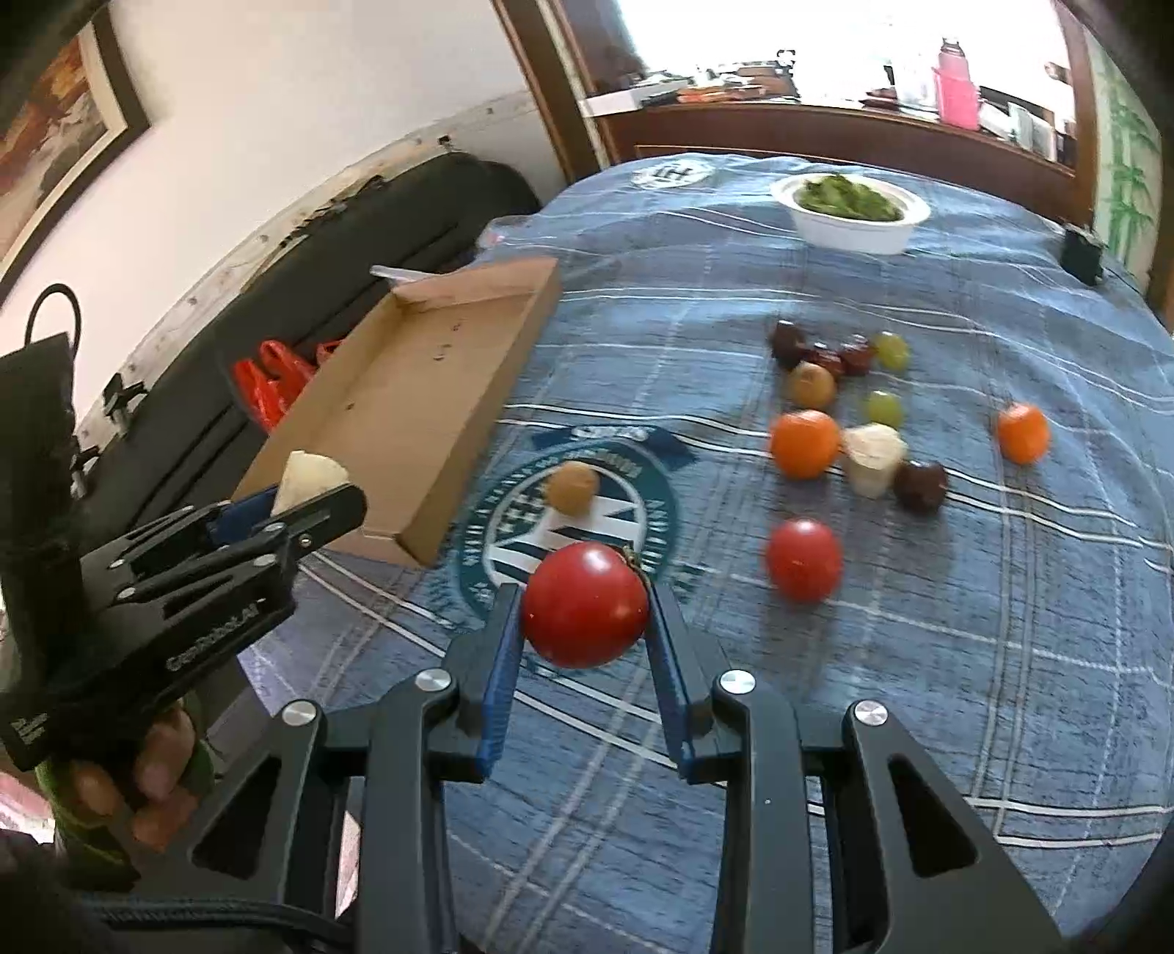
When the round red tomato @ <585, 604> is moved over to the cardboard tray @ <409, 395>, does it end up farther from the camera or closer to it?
farther
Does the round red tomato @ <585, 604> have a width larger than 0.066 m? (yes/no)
no
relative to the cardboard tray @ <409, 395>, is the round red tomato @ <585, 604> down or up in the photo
down
